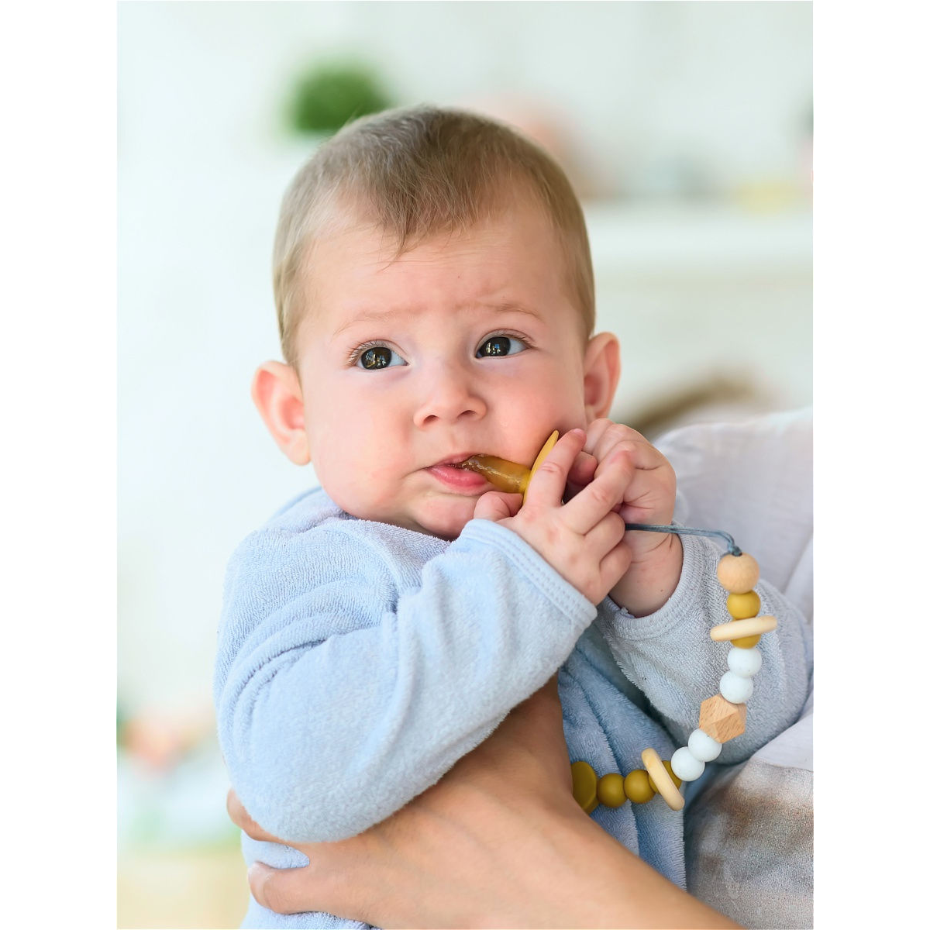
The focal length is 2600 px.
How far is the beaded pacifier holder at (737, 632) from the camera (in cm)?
99.0
